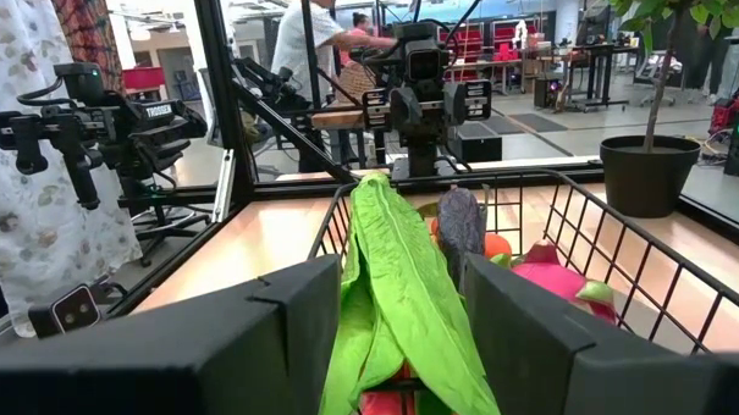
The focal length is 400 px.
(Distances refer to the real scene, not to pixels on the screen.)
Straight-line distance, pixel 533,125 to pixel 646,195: 370 cm.
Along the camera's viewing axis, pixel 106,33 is 224 cm out.
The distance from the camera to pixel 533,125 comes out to 395 cm.
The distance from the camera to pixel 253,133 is 81 cm.
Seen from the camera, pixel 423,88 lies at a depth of 62 cm.
